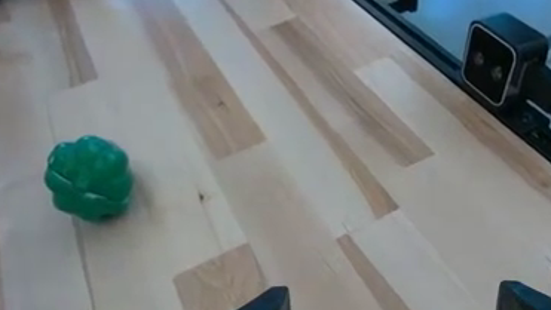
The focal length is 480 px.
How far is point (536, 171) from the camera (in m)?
0.301
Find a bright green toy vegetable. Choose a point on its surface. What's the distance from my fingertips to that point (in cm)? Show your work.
Where the fingertips would meet: at (392, 305), depth ≈ 11.0 cm
Bright green toy vegetable: at (86, 178), depth ≈ 27.5 cm
Ahead = object depth - fingertip depth = 27.5 - 11.0 = 16.5 cm
Right of the fingertips ≈ -16.0 cm
Down from the fingertips ≈ -4.4 cm
Straight-line distance = sqrt(ahead^2 + right^2 + down^2) = sqrt(16.5^2 + (-16.0)^2 + (-4.4)^2) = 23.4 cm
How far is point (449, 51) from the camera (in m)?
0.385
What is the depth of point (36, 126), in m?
0.367
